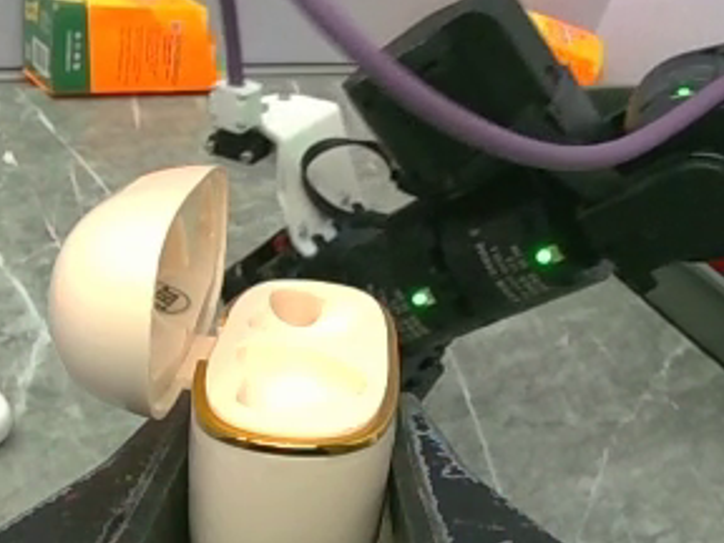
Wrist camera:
How far does point <423, 79> lie from the point of view of this shot? Report lengths in millimetres.
That's 356 mm.

How much is the distance from point <232, 350> to point <471, 541>? Report lengths in millimetres.
Close to 44 mm.

Am I right that point <471, 541> is closer to the camera than point <232, 350>, or not? Answer yes or no.
Yes.

How far off is point <355, 393> from whoever took this picture? Report lengths in millimetres.
Roughly 114 mm from the viewpoint.

